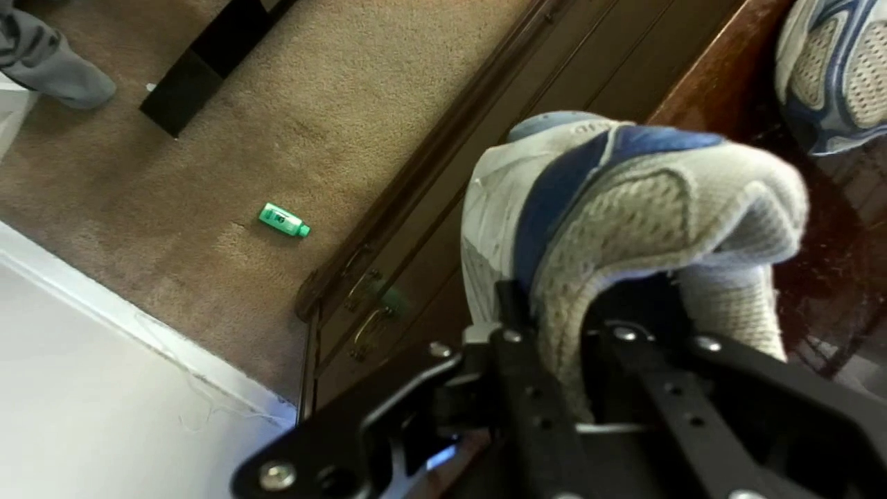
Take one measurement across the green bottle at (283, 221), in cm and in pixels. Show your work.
Physical span ≈ 10.3 cm
Edges: (261, 210), (308, 233)
Apparent span = √((308 - 261)² + (233 - 210)²) = 52 px
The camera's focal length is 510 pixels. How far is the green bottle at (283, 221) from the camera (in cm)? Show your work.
Depth = focal length · physical span / apparent span = 510 · 10.3 / 52 = 101.0 cm
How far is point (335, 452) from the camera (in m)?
0.09
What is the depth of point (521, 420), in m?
0.09
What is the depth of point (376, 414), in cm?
9.8
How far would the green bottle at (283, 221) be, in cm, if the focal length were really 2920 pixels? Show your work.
Depth = focal length · physical span / apparent span = 2920 · 10.3 / 52 = 578.4 cm
